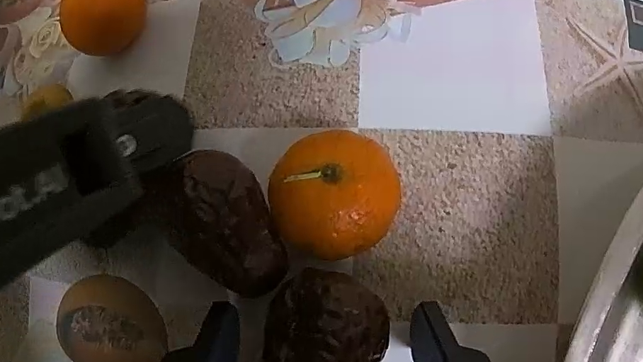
So how far away from us is the orange @ column 336, row 185 in this picture?
110 millimeters
Would you mind estimating how wide the orange @ column 336, row 185 is?
35 millimeters
